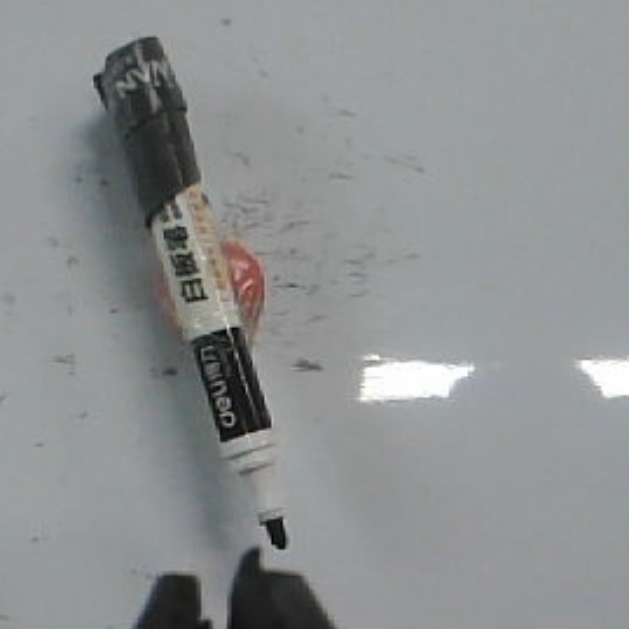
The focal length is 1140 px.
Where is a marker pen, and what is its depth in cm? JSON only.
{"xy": [136, 90], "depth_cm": 29.9}
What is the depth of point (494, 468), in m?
0.319
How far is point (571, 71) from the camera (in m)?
0.323
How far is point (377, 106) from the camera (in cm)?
32.5
